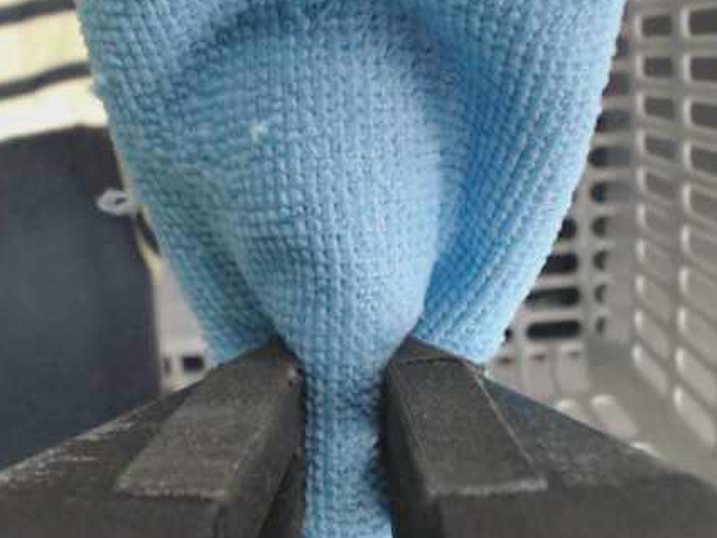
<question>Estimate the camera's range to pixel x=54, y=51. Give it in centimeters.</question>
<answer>About 32.8 centimeters</answer>
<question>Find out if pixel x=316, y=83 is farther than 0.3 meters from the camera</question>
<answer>No</answer>
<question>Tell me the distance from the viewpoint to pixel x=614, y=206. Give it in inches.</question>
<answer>About 17.1 inches</answer>
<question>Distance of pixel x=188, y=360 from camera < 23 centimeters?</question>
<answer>No</answer>
